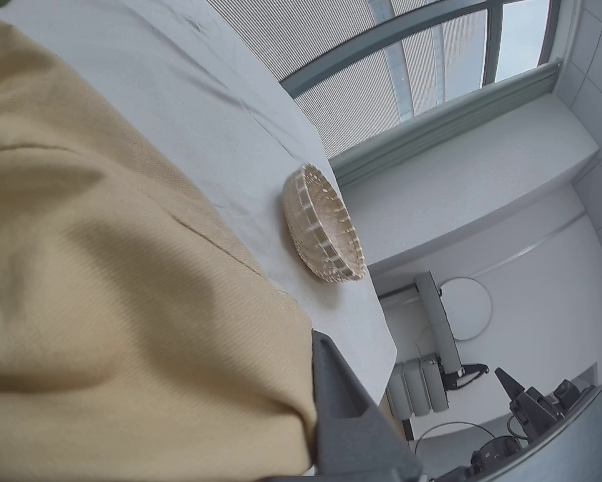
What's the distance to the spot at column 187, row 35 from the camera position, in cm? The distance between the lens and the spot at column 187, row 35 is 31.1 centimetres.
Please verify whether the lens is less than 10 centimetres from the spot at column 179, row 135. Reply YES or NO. NO
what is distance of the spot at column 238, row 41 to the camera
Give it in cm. The distance between the lens and the spot at column 238, row 41 is 62.5 centimetres.
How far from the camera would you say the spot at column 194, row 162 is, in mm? In this image, the depth of the spot at column 194, row 162 is roughly 246 millimetres.
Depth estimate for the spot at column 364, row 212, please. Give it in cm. Measured from the camera, the spot at column 364, row 212 is 184.6 centimetres away.
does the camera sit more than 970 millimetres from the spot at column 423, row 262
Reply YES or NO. YES
